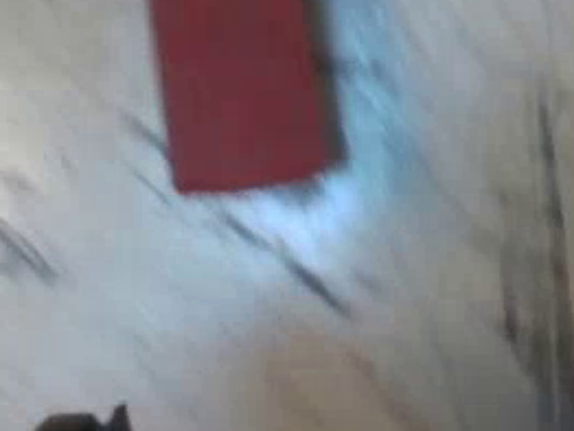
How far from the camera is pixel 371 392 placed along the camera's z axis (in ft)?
0.664

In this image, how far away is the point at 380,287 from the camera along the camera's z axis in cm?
20.1

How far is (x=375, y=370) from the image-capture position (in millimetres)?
202

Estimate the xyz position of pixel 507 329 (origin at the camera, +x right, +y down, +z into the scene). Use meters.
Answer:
(0.033, 0.017, 0.199)

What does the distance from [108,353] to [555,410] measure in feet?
0.223

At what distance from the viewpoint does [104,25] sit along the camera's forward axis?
201mm

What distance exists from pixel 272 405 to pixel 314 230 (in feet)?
0.090

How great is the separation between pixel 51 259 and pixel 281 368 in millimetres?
39

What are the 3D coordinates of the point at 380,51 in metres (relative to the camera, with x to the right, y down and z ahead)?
(0.014, -0.024, 0.197)

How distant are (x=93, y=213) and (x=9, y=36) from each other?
2.9 cm

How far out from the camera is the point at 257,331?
203 millimetres

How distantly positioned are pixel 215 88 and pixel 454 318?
54 millimetres

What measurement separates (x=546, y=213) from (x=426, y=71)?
28 mm

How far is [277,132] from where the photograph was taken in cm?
17.3

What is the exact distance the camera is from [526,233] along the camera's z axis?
0.198 m

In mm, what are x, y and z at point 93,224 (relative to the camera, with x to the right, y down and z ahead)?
(-29, 1, 204)

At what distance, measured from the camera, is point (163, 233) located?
203 millimetres

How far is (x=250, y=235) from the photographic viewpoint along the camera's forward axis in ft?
0.663
